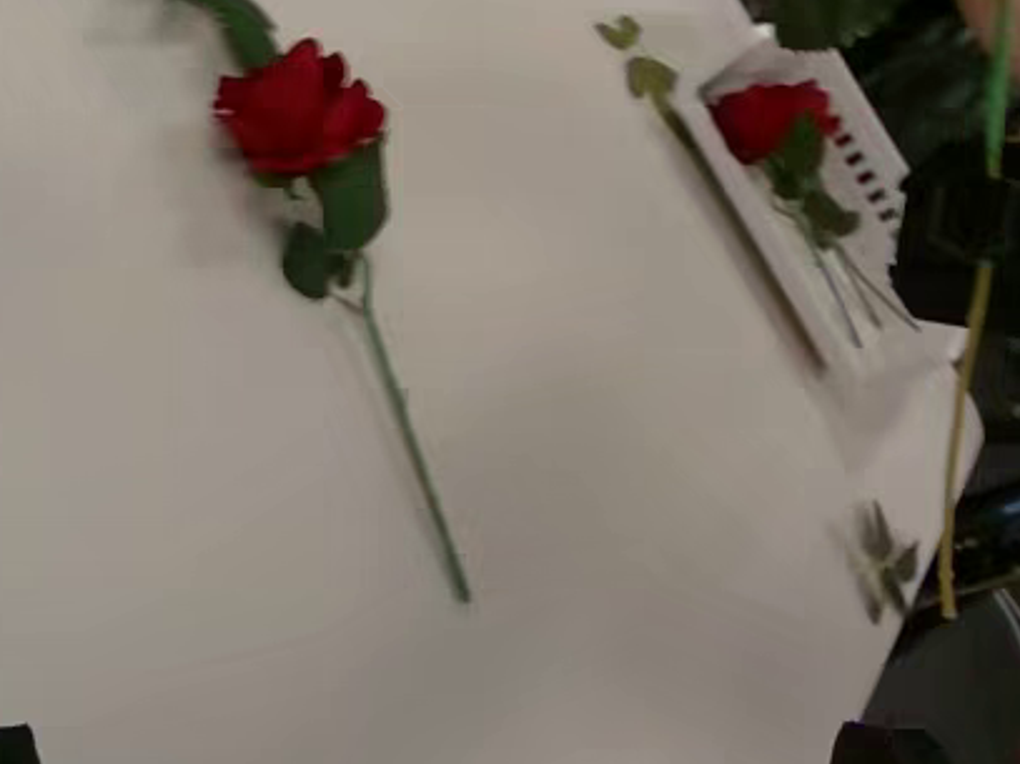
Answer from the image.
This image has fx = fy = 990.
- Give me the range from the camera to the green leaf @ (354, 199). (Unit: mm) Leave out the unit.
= 535
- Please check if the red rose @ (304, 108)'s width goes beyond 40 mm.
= yes
